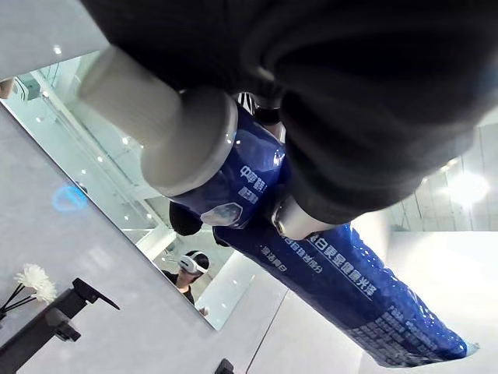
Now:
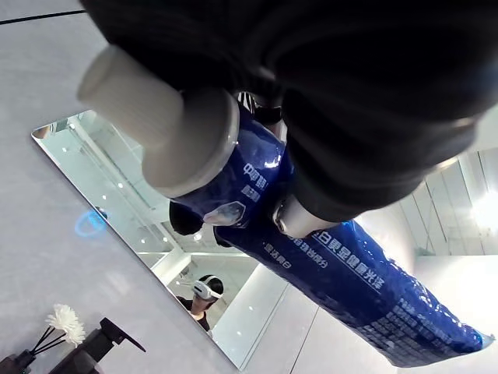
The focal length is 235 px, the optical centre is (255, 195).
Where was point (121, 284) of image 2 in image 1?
[104, 257]
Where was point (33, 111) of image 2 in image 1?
[5, 79]
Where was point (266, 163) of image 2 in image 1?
moved
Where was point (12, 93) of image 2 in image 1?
out of view
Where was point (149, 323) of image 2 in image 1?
[133, 295]
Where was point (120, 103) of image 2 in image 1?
on the gripper
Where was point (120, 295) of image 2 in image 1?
[102, 268]
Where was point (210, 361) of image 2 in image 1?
[195, 331]
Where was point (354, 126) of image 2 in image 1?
on the gripper
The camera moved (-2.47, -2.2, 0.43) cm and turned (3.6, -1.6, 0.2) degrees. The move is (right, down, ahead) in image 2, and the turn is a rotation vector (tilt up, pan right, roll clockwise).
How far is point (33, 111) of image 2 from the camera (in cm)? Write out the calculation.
In image 1: (5, 79)
Lens distortion: too large to triangulate
Depth by eye ~ 42.1 cm
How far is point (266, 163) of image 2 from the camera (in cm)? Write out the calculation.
In image 1: it moved, so can't triangulate
Depth by eye ~ 8.6 cm
